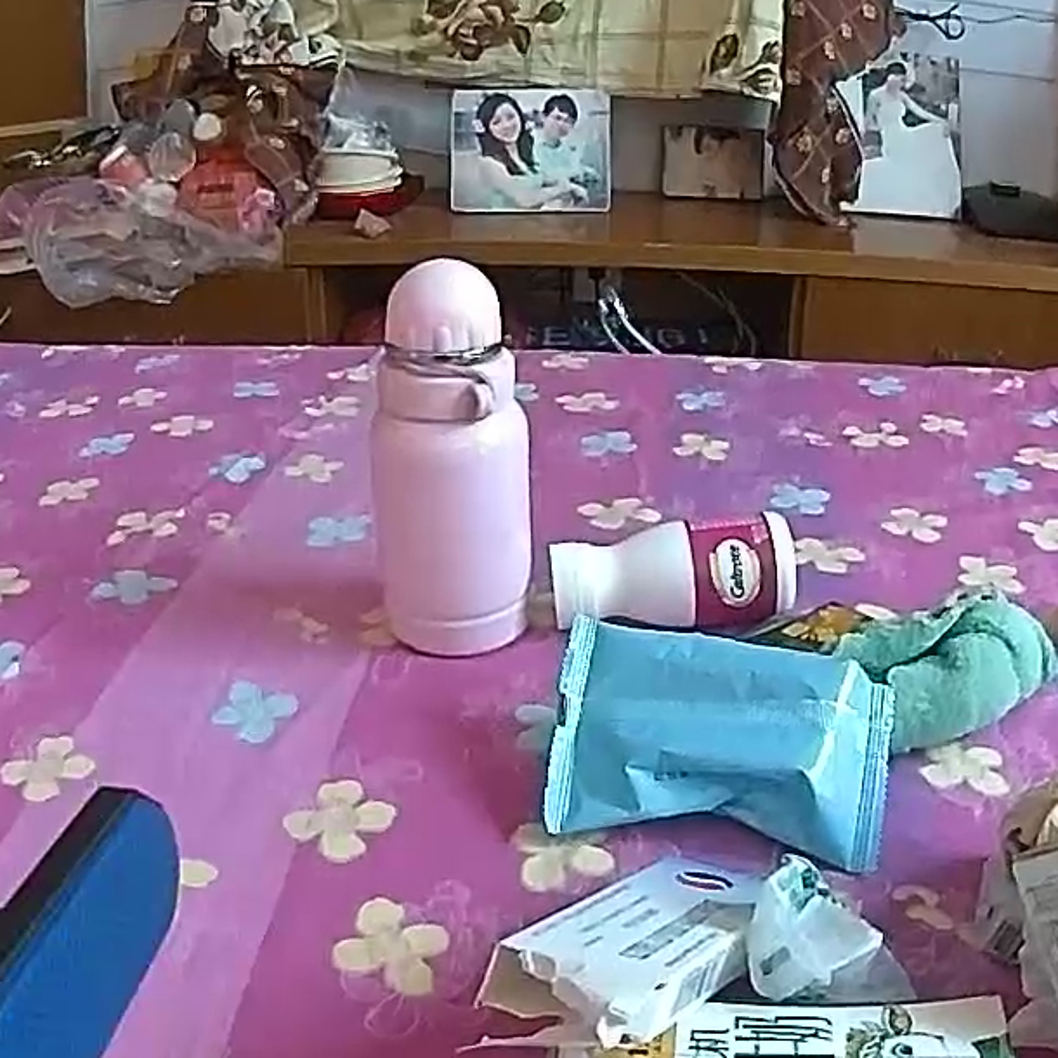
If this image loads line by line from the bottom up, which of the pink flask at x=446, y=418 or the blue foil packet at x=668, y=724 appears on screen first?
=> the blue foil packet
Nudge the blue foil packet at x=668, y=724 a little leftward in the picture: are the pink flask at x=446, y=418 and the blue foil packet at x=668, y=724 then further apart or closer together?
=> closer together
